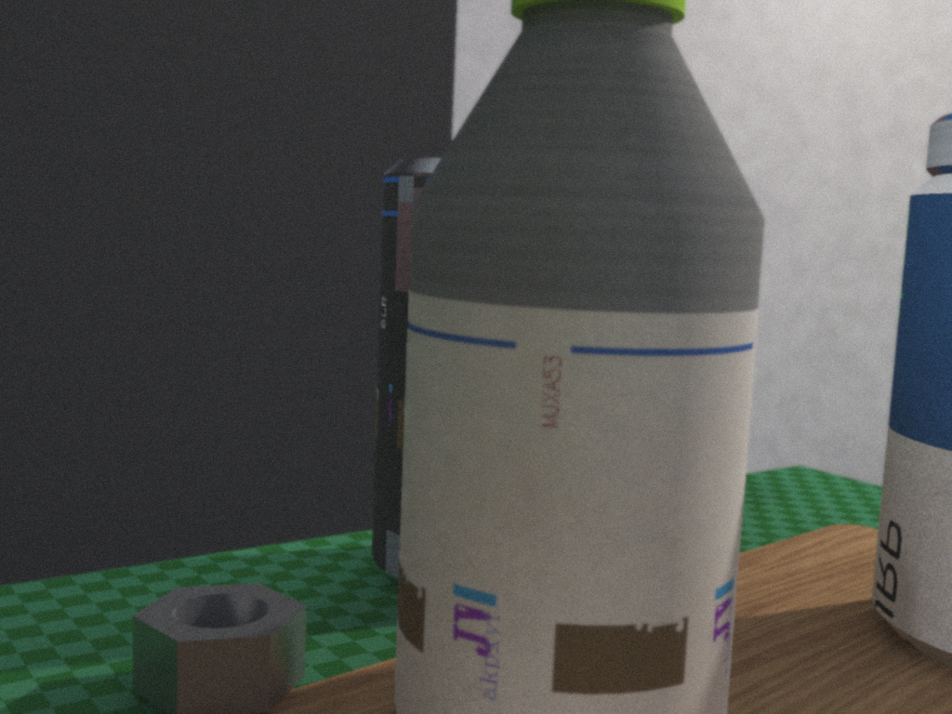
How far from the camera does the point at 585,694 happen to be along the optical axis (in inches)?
6.53

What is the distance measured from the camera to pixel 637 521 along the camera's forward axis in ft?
0.54

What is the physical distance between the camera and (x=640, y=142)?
0.16 m

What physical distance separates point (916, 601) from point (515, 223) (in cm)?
16.6

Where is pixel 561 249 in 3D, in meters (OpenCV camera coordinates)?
(0.013, -0.016, 0.158)

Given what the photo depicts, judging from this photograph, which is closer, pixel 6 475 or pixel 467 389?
pixel 467 389

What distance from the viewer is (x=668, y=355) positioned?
6.35 inches

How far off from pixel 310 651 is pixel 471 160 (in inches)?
5.57

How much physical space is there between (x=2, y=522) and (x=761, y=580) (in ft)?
1.48

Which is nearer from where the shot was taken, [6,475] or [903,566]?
[903,566]

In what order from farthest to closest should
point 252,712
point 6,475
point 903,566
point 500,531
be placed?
point 6,475, point 903,566, point 252,712, point 500,531

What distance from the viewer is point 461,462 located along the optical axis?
16.9cm

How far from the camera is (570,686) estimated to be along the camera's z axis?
0.544ft

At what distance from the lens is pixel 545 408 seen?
161 mm

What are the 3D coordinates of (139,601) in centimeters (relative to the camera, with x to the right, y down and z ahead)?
(-9.1, 6.6, 28.5)

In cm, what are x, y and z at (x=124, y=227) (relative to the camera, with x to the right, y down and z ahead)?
(-20.5, -7.6, 61.4)

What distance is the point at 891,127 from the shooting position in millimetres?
2954

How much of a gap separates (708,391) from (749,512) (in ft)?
0.83

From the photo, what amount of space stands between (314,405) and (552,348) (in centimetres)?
55.5

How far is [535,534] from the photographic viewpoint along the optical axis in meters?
0.16

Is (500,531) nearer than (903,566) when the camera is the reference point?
Yes

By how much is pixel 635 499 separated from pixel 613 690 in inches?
1.22

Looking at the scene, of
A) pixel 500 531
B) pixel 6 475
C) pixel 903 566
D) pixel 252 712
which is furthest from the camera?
pixel 6 475
